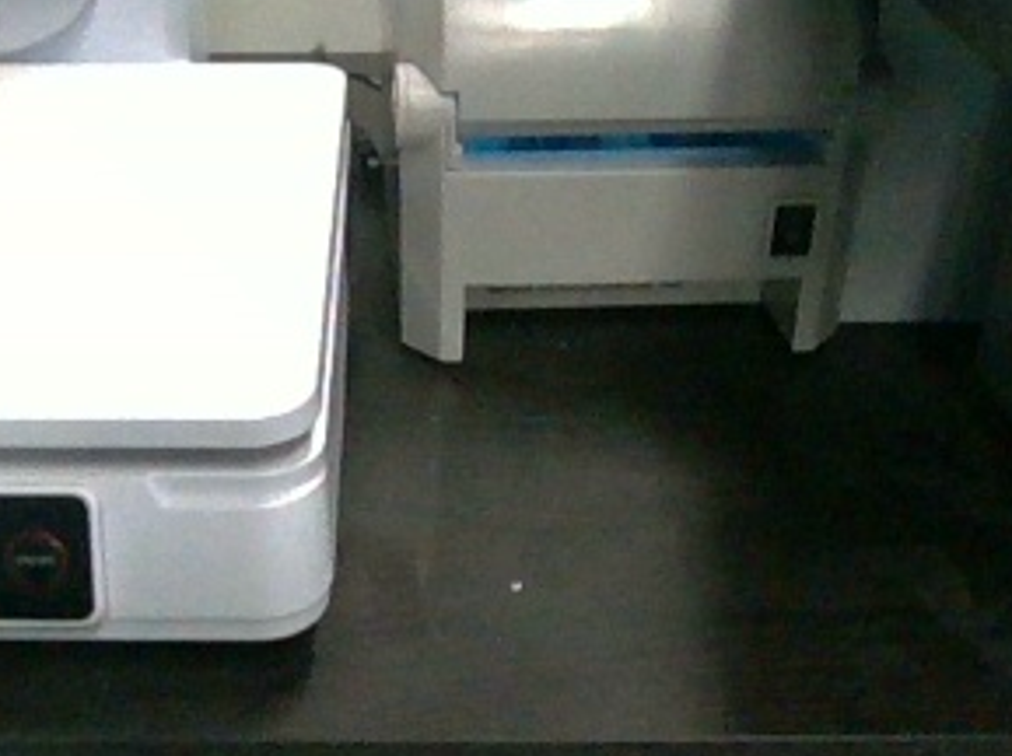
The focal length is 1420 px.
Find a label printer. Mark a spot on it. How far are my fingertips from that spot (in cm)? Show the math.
Where the fingertips would meet: pixel (501, 677), depth ~ 10.1 cm
Label printer: pixel (628, 96), depth ~ 50.7 cm
Forward = object depth - fingertip depth = 50.7 - 10.1 = 40.6 cm
Right of the fingertips ~ 8.2 cm
Down from the fingertips ~ -11.7 cm
Distance = sqrt(forward**2 + right**2 + down**2) = sqrt(40.6**2 + 8.2**2 + (-11.7)**2) = 43.0 cm
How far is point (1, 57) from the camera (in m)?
0.69
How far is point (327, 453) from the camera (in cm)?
40.8
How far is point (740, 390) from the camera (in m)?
0.55
